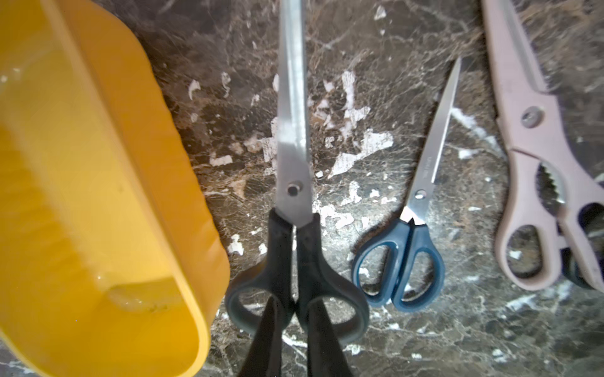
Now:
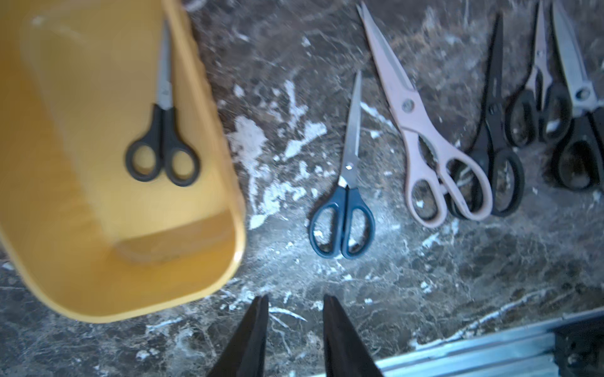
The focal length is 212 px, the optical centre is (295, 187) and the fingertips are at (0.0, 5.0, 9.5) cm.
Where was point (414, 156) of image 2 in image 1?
[524, 192]
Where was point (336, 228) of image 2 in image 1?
[390, 270]
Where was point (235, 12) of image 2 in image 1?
out of view
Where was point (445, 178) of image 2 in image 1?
[571, 228]
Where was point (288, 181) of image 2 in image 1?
[331, 204]
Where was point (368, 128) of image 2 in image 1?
[456, 144]
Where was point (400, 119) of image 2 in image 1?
[514, 137]
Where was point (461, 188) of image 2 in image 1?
[593, 240]
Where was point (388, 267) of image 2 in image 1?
[451, 324]
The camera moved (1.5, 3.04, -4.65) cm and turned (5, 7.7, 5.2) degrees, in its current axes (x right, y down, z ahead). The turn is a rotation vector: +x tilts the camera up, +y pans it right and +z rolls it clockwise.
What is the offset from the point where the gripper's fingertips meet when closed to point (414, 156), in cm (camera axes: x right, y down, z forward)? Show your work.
In image 1: (524, 192)
Lens distortion: small
With the camera's turn undone = (524, 192) rotated by (-5, -7.7, -5.2) degrees = (470, 192)
Disparity in x = 470 − 414 = 56 px
Pixels from centre = 470 − 295 = 175 px
Depth = (focal length × move right − pixels from centre × move ahead) / disparity = (212 × 1.5 − 175 × (-4.65)) / 56 = (318 − (-813.75)) / 56 = 1131.75 / 56 = 20.2 cm
Right of the camera ≈ 11.4 cm
Down from the camera ≈ -2.7 cm
Offset = (right, down, depth) − fingertips = (11.4, -2.7, 20.2) − (0.0, 5.0, 9.5) = (11.4, -7.7, 10.7) cm
Between the fingers? no
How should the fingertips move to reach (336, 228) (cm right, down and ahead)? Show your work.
In image 1: (390, 270)
Lens distortion: small
With the camera's turn undone = (390, 270) rotated by (-5, -7.7, -5.2) degrees = (368, 279)
Disparity in y = 279 − 228 = 51 px
Pixels from centre = 279 − 187 = 92 px
Depth = (focal length × move down − pixels from centre × move ahead) / disparity = (212 × 3.04 − 92 × (-4.65)) / 51 = (644.48 − (-427.8)) / 51 = 1072.28 / 51 = 21.0 cm
Right of the camera ≈ 4.1 cm
Down from the camera ≈ 3.8 cm
Offset = (right, down, depth) − fingertips = (4.1, 3.8, 21.0) − (0.0, 5.0, 9.5) = (4.1, -1.2, 11.5) cm
Between the fingers? no
